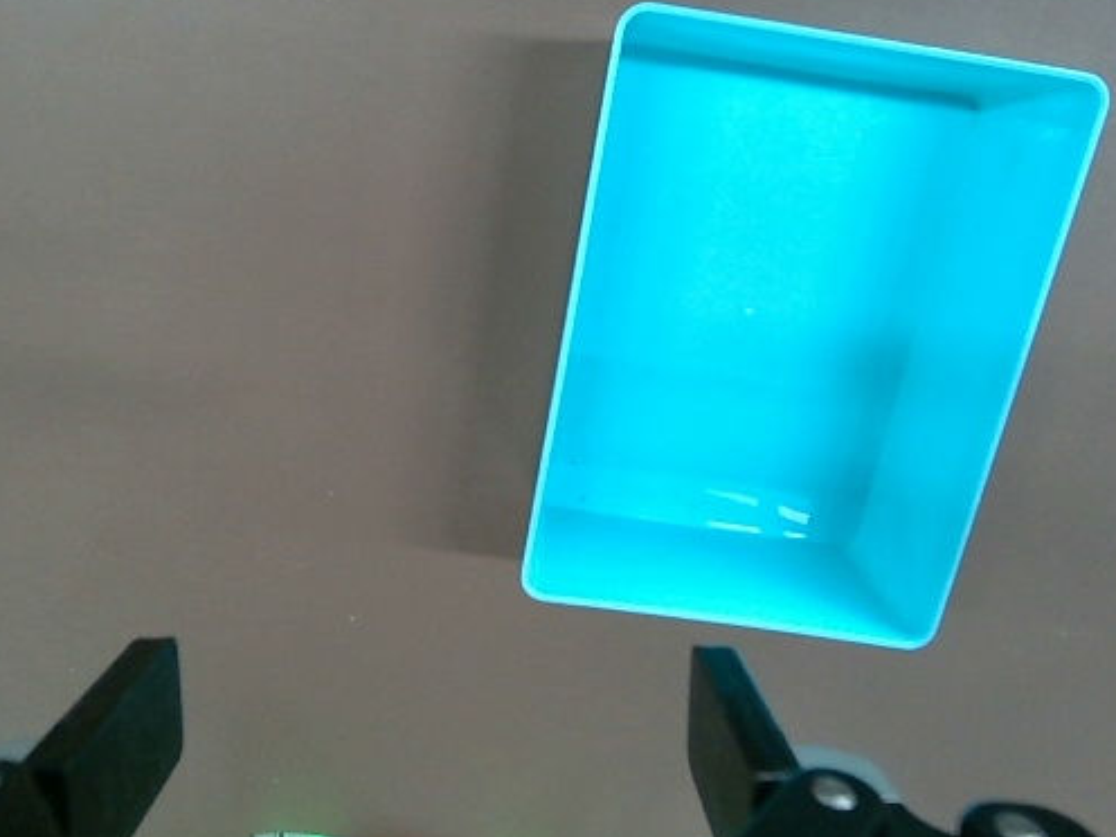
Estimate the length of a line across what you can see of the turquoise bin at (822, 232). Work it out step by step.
Physical size ≈ 25.0 cm
Edge pixels: (571, 294), (1019, 371)
Size in the image = √((1019 − 571)² + (371 − 294)²) = 455 px
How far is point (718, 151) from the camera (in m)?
0.522
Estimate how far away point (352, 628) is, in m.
0.615
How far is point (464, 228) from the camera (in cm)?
53.8
